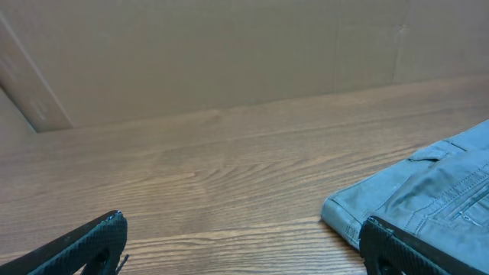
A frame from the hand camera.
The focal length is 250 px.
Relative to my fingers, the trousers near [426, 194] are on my right.
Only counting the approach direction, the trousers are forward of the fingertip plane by 0.17 metres.
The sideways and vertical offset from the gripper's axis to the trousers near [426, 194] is 0.22 metres to the right and 0.12 metres down.
